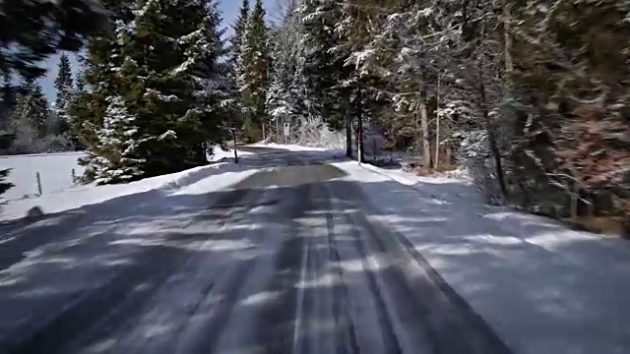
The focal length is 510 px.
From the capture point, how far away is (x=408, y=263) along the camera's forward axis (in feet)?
20.1

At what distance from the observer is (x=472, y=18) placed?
11.4 m

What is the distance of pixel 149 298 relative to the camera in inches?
196

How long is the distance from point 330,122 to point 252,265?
88.2 feet

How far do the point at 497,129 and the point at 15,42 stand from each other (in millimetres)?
8489

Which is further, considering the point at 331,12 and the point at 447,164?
the point at 331,12

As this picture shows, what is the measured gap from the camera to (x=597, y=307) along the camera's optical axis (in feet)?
14.7

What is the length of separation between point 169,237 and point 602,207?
6841mm

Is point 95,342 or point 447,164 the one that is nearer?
point 95,342

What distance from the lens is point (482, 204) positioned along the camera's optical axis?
11.1 metres

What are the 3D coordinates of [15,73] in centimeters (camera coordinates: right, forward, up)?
(-289, 492, 100)

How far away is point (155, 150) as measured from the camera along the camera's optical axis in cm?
2072

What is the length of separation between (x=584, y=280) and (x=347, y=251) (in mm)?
2769

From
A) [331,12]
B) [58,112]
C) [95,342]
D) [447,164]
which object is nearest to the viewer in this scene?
[95,342]

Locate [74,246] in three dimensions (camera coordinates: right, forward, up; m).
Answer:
(-3.48, 7.38, -1.00)

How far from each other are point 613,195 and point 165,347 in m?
6.82

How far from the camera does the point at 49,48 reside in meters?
4.94

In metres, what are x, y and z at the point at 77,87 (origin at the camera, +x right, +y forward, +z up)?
(-11.02, 23.64, 4.17)

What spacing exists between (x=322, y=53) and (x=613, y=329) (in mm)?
24592

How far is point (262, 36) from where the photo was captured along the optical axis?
68.3 metres

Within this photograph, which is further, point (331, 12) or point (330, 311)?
point (331, 12)

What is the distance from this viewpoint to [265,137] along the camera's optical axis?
7369 cm

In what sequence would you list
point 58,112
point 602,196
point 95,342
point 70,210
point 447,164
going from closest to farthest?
point 95,342 < point 602,196 < point 70,210 < point 447,164 < point 58,112
